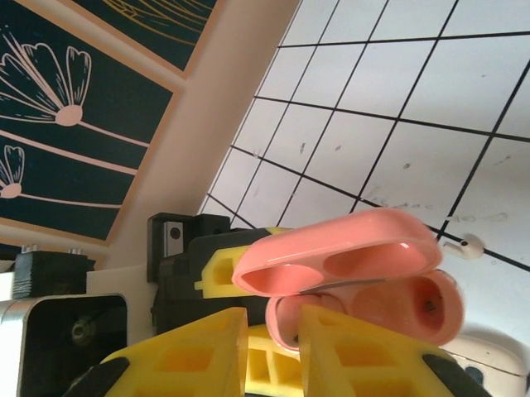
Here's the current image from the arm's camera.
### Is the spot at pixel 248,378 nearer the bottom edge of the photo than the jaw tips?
yes

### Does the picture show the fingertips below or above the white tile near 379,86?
below

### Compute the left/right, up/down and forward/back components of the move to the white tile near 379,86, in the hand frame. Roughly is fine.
139 millimeters right; 21 millimeters up; 357 millimeters forward

